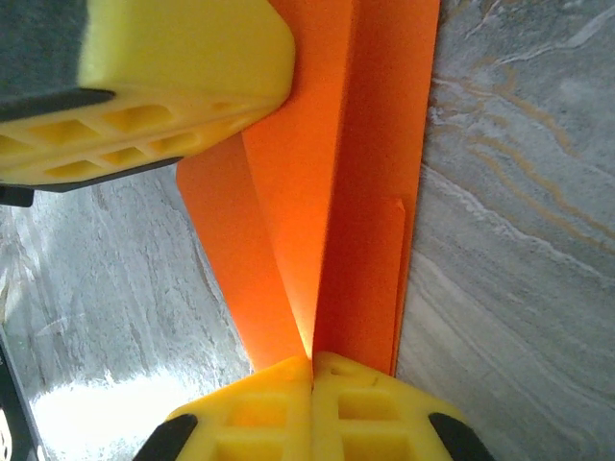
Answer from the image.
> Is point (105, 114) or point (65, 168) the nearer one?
Pretty sure it's point (105, 114).
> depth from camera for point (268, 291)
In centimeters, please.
It's 10.9 cm away.
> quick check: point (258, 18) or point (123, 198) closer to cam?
Point (258, 18), it seems.
